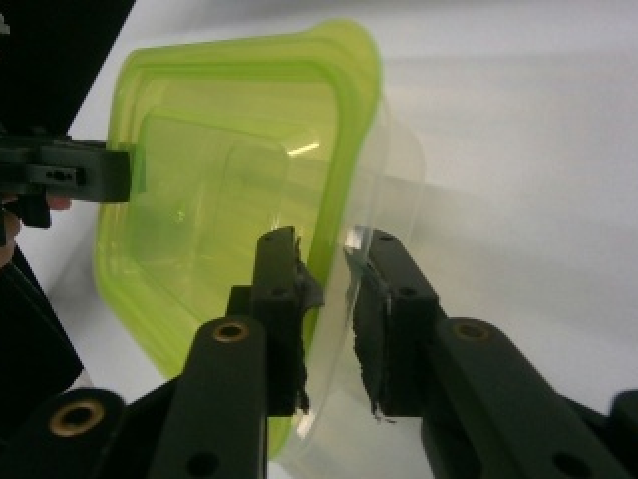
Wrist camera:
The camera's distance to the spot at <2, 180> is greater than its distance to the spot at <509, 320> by 2.2 inches.
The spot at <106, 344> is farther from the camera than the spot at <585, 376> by 5.7 inches.
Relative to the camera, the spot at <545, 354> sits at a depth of 4.8 inches.
